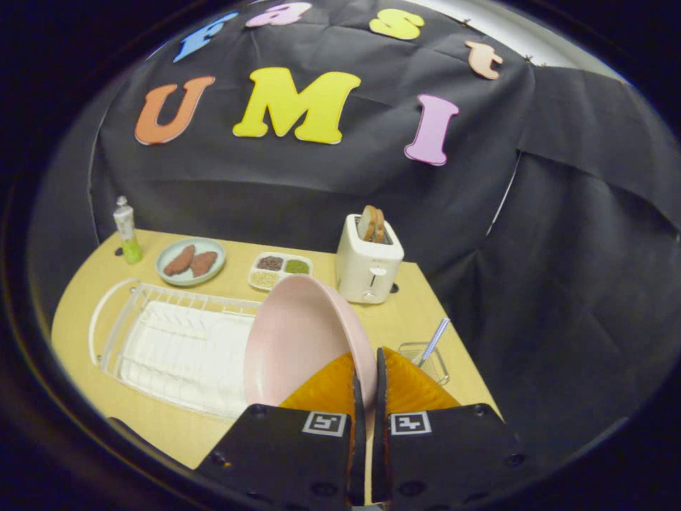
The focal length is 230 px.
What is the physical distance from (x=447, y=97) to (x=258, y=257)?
85.6cm

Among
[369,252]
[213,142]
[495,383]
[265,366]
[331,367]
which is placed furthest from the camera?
[495,383]

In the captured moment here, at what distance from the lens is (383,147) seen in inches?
25.07

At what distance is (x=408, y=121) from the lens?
586mm

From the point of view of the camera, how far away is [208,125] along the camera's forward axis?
503 millimetres

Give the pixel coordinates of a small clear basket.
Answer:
(423, 361)

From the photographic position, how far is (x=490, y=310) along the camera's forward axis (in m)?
0.76

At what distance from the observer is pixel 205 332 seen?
0.37 m

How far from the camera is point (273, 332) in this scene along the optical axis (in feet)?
0.81

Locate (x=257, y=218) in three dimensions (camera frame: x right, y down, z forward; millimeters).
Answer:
(-284, -143, 727)

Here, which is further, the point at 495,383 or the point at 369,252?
the point at 495,383

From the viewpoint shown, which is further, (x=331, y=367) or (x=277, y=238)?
(x=277, y=238)

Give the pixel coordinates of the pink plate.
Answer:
(299, 341)

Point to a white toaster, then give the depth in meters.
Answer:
[368, 264], 0.486 meters

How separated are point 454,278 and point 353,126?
842 mm

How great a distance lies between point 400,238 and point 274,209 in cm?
46.7

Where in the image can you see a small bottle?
[127, 231]

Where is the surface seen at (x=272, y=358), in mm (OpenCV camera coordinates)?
(-85, 138, 237)

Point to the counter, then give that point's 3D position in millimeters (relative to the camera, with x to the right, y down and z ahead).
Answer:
(408, 323), at (163, 194, 522)

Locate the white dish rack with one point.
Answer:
(174, 348)

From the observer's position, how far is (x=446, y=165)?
2.220ft

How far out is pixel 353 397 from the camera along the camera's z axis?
0.09 metres

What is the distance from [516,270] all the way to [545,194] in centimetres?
35.9
